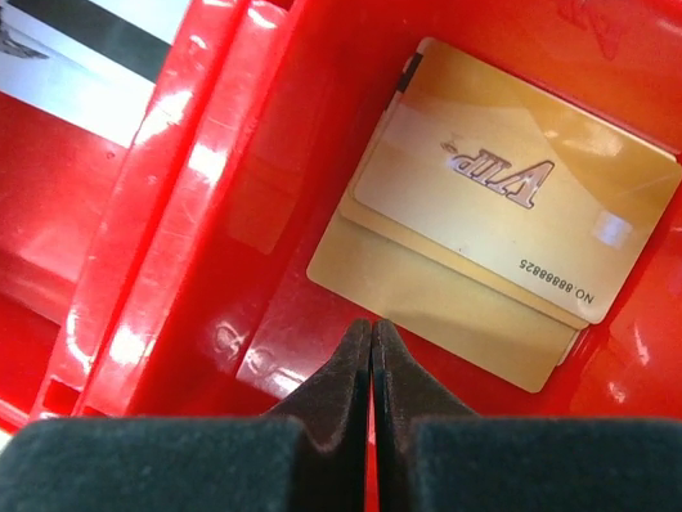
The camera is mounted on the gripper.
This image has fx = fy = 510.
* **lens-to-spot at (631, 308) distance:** 14.4 centimeters
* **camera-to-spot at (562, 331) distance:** 15.4 centimeters
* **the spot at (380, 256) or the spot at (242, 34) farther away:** The spot at (380, 256)
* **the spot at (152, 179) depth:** 9.6 centimeters
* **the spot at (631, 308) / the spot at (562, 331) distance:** 2.1 centimeters
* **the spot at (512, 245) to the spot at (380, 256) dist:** 4.1 centimeters
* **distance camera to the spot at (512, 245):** 15.2 centimeters
